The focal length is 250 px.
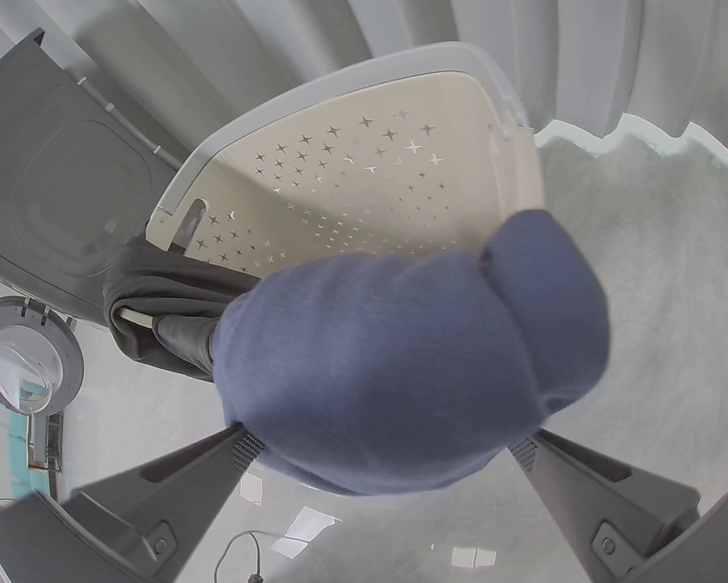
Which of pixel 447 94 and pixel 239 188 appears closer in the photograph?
pixel 447 94

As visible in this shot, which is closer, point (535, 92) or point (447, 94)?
point (447, 94)

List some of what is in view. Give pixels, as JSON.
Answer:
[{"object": "blue garment", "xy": [399, 351]}]

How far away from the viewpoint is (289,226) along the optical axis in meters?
0.431

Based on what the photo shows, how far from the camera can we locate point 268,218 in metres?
0.400

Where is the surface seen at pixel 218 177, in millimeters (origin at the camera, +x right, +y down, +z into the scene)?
(-211, -163, 321)

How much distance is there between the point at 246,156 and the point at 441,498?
56.7 cm

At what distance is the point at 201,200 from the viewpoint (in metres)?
0.312

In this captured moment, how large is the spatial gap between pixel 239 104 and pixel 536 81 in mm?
641

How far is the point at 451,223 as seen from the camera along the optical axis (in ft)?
1.116

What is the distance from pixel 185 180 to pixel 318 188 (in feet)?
0.617

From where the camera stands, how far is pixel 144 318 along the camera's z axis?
0.646 ft

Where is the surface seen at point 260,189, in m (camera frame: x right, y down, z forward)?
(-0.160, -0.156, 0.364)

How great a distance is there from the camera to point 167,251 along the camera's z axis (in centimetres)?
26.5

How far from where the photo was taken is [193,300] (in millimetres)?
227

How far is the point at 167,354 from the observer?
23.2 centimetres

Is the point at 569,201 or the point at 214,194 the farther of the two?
the point at 569,201

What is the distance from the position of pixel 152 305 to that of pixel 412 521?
45.0cm
